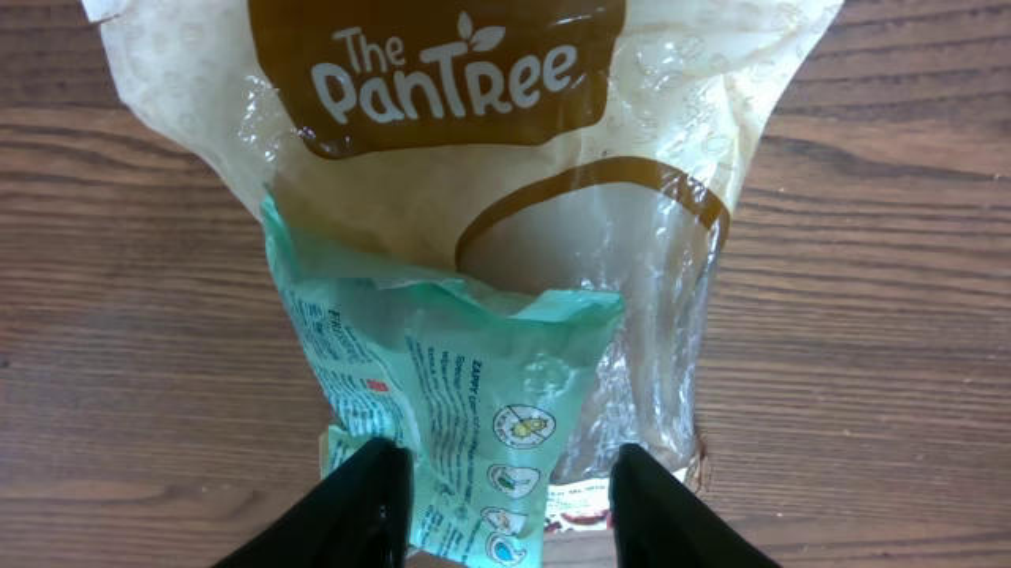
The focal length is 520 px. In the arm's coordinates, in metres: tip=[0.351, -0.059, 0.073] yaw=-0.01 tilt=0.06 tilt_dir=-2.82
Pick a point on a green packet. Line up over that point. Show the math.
Green packet: at (454, 362)
Going straight down, the gripper lands at: (504, 431)
Error right in the image ≈ -0.010 m
Error up in the image ≈ 0.016 m
Image right, in the arm's axes = (cos(yaw), sin(yaw)) = (cos(-0.01), sin(-0.01)) = (1.000, -0.010)
Image up, in the arm's axes = (-sin(yaw), cos(yaw)) = (0.010, 1.000)
Move = error right × image right + error up × image up = -0.010 × (1.000, -0.010) + 0.016 × (0.010, 1.000) = (-0.010, 0.016) m
New position = tip + move = (0.351, -0.059) + (-0.010, 0.016) = (0.341, -0.043) m
Distance to move = √((-0.010)² + 0.016²) = 0.019 m
Already lined up (within 0.02 m)? 0.019 < 0.02, so yes
